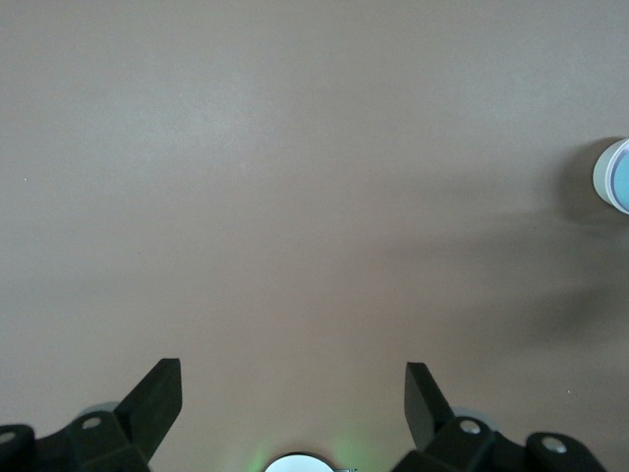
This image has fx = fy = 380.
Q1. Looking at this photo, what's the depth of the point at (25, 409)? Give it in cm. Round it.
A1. 69 cm

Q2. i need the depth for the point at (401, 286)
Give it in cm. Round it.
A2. 61 cm

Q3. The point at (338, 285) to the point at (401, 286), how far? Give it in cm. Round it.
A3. 10 cm

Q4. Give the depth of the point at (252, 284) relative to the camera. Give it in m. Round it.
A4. 0.62 m

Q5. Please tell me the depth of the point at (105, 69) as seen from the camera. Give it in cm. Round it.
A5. 56 cm

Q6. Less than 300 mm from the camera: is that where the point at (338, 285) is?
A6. no

